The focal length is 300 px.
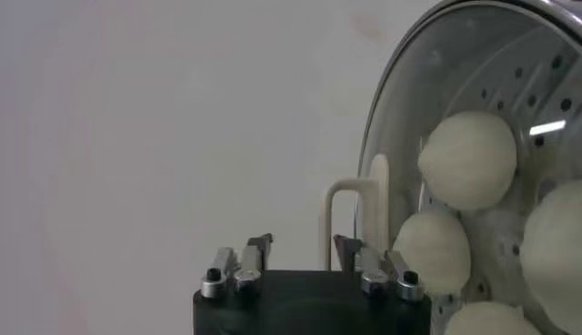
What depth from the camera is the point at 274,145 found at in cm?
53.1

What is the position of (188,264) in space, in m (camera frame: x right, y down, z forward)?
(-0.174, 0.160, 0.501)

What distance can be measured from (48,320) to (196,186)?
12.36 inches

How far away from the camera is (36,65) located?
20.39 inches

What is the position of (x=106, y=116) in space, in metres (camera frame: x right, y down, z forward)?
(-0.325, -0.091, 0.520)

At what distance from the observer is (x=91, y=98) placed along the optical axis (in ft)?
1.71

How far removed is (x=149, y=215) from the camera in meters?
0.51

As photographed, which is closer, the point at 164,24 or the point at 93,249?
the point at 93,249

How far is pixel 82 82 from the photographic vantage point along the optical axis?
52.3 centimetres

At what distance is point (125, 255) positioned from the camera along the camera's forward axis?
1.627 feet

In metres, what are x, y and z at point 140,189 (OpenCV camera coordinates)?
(-0.260, 0.036, 0.510)

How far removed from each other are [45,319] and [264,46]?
58.4 centimetres

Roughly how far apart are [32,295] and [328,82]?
2.001 feet

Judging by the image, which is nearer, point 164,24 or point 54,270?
point 54,270

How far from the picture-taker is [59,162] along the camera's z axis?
506mm

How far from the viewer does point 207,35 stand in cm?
54.6

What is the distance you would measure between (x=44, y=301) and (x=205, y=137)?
36.9 centimetres

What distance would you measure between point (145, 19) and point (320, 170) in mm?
423

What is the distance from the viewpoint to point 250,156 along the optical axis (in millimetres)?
527

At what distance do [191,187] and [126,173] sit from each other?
0.11 meters
